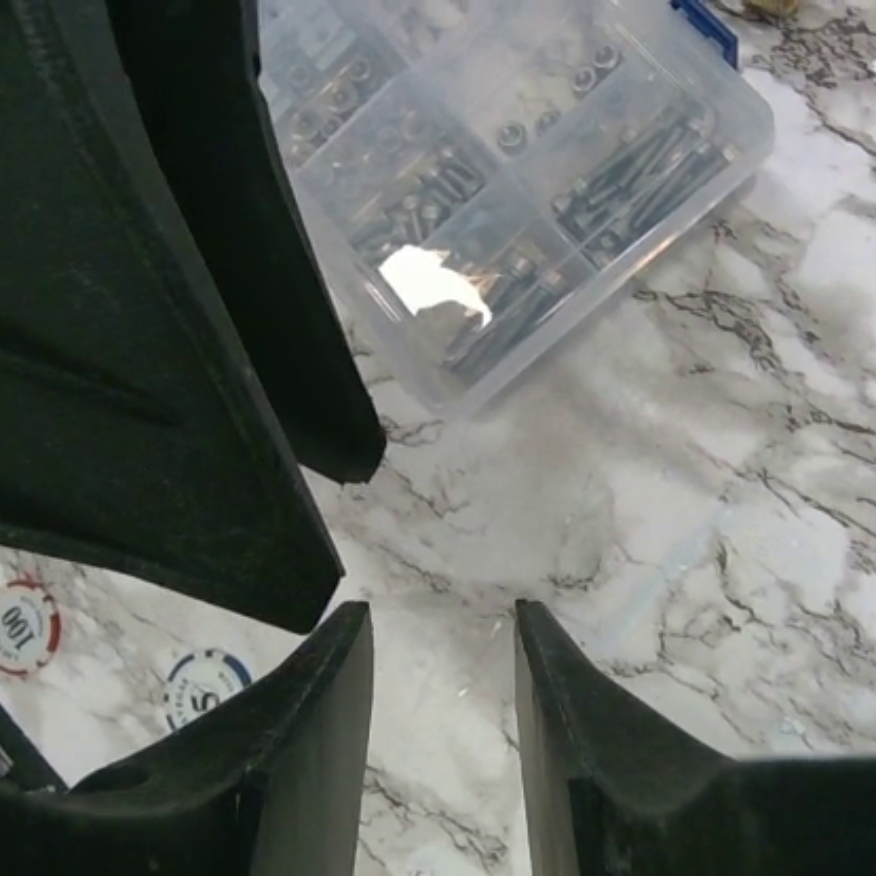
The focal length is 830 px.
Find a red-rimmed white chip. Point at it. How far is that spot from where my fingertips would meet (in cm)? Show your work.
Where the fingertips would meet: pixel (442, 620), depth ≈ 14.9 cm
Red-rimmed white chip: pixel (22, 623), depth ≈ 35.0 cm
Ahead = object depth - fingertip depth = 35.0 - 14.9 = 20.1 cm
Right of the fingertips ≈ -18.7 cm
Down from the fingertips ≈ 2.8 cm
Straight-line distance = √(ahead² + right² + down²) = √(20.1² + (-18.7)² + 2.8²) = 27.6 cm
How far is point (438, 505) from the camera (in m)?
0.30
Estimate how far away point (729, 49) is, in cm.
24.2
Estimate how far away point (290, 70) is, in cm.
32.0
